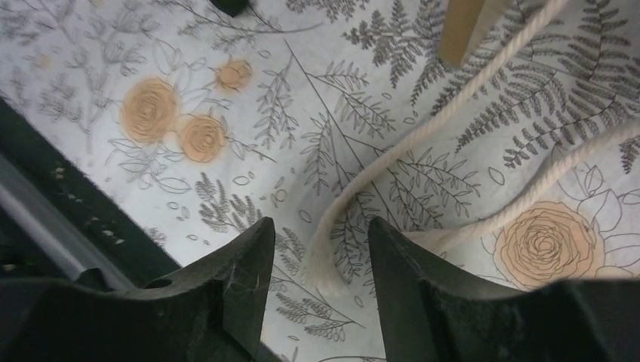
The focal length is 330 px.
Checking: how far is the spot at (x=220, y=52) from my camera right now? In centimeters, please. Estimated at 18.4 centimeters.
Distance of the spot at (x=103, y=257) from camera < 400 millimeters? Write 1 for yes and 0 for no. 1
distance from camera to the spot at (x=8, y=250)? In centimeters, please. 18.5 centimeters from the camera.
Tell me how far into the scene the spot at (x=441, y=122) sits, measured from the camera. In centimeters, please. The spot at (x=441, y=122) sits about 15.2 centimeters away.
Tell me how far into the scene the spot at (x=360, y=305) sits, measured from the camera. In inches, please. Close to 5.9 inches.
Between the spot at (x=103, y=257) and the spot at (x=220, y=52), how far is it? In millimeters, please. Somewhere around 142 millimeters.
